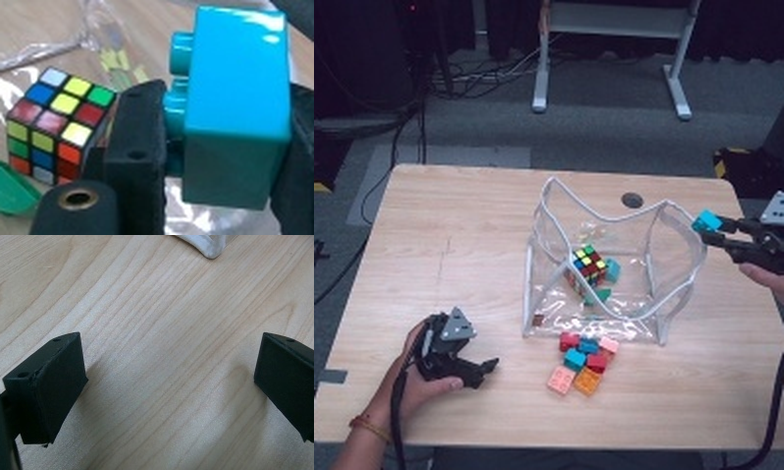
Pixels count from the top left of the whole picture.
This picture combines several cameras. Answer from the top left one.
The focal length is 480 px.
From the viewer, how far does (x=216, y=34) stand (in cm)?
10.9

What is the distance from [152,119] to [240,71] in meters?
0.02

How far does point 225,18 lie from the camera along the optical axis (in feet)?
0.38

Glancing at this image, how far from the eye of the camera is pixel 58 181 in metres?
0.34

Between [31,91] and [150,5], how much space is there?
0.728 ft

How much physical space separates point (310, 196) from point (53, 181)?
28.0cm

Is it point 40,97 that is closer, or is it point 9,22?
point 40,97

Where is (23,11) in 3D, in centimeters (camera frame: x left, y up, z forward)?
(13.0, 10.3, 46.6)

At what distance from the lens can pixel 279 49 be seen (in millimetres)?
102

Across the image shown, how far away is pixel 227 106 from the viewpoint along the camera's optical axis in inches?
3.63

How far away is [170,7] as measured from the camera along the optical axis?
50.7 centimetres

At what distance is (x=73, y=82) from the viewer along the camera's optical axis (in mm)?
336

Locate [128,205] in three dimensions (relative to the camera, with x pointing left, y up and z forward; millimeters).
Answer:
(4, -13, 75)

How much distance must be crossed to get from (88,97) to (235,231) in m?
0.14

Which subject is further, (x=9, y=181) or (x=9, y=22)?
(x=9, y=22)

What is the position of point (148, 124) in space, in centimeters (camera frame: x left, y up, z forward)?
(0.2, -0.1, 8.6)

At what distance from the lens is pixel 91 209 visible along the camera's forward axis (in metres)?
0.07

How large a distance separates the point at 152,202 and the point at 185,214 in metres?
0.28

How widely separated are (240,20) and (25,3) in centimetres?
40.3

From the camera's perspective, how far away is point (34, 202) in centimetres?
29.8
